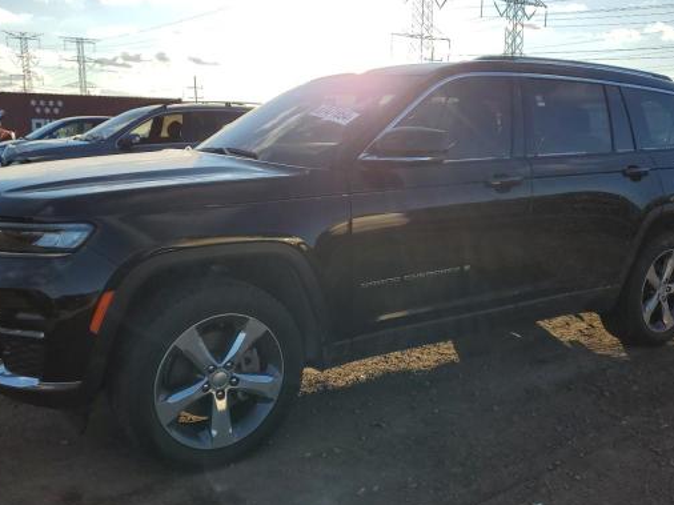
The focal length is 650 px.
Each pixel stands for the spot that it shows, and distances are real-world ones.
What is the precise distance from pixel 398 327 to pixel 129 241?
1.44 meters

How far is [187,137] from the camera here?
904 centimetres

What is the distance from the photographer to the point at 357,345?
3.27 metres

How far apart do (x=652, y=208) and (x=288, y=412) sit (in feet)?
9.36

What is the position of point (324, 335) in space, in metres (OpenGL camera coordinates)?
(-0.06, -0.40, -3.17)

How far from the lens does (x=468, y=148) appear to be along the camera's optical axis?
11.8 ft

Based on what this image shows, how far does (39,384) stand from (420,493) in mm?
1653

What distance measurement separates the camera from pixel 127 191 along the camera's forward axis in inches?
106

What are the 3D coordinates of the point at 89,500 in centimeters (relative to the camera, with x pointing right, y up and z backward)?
(-105, -105, -278)

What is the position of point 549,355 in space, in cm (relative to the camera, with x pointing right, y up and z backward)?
(150, -72, -458)

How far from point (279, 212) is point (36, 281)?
3.39 ft

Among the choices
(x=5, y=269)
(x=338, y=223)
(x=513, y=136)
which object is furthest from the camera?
(x=513, y=136)

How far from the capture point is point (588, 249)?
4.07 m

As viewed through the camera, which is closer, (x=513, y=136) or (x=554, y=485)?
(x=554, y=485)

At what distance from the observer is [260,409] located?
3.08 m

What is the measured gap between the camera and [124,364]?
271cm

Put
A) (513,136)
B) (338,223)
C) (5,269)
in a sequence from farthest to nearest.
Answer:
(513,136) > (338,223) > (5,269)

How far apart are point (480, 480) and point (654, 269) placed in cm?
248

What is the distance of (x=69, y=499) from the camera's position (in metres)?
2.78

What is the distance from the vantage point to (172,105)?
358 inches

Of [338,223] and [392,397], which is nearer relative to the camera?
[338,223]

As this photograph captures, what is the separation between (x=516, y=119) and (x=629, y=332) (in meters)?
1.89

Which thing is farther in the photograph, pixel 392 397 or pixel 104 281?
pixel 392 397
